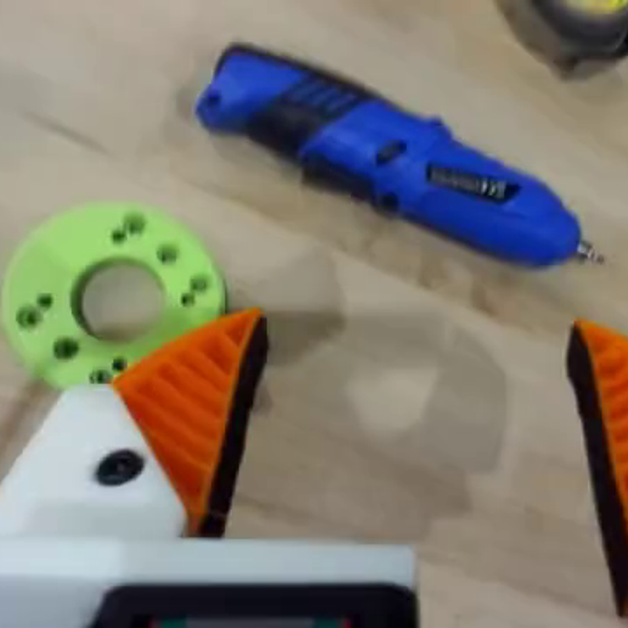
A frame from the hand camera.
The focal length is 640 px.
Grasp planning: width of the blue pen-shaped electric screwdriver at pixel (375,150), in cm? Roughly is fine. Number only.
5
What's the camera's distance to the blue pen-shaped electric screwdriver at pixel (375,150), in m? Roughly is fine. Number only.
0.30
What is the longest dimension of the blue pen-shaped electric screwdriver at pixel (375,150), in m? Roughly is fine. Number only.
0.20
